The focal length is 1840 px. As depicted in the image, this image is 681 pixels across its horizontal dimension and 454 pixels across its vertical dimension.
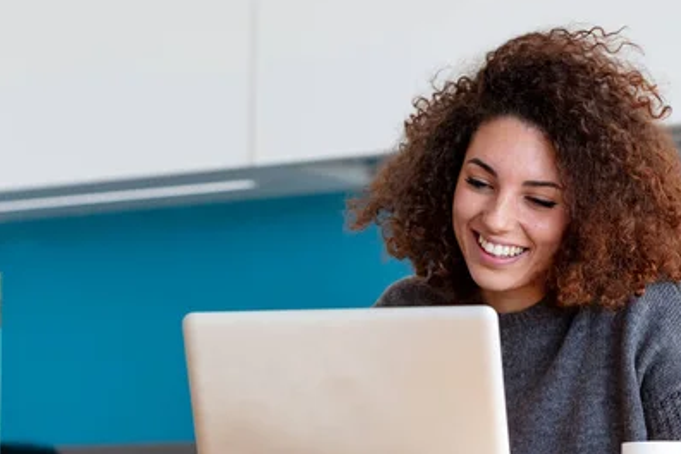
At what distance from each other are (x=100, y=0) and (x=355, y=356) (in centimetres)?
231

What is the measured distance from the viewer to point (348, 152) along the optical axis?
347 centimetres

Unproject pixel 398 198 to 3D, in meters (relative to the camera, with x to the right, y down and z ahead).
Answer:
(0.08, -0.04, 2.61)

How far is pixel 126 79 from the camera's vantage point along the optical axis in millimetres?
3757

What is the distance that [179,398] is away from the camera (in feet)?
13.6

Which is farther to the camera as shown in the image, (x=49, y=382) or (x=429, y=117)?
(x=49, y=382)

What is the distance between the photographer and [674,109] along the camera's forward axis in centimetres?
315

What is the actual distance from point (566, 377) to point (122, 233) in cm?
217

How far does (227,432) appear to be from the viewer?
1.69 meters

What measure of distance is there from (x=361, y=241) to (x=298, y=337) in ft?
7.68

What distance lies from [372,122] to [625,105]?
1058mm

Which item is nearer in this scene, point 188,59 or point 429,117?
point 429,117

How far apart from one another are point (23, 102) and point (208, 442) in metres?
2.29

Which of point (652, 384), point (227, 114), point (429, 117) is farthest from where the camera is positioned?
point (227, 114)

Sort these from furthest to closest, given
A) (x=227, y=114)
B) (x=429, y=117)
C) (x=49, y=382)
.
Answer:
(x=49, y=382)
(x=227, y=114)
(x=429, y=117)

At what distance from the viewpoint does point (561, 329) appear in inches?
93.8

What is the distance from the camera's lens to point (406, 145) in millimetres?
2657

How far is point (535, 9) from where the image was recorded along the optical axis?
3.29m

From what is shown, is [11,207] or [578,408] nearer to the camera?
[578,408]

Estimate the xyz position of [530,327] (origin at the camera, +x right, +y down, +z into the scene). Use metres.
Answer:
(0.25, 0.13, 2.40)

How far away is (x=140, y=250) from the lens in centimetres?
430

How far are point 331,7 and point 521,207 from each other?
4.12 feet

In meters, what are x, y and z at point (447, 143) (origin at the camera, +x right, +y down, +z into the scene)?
(0.15, -0.12, 2.56)
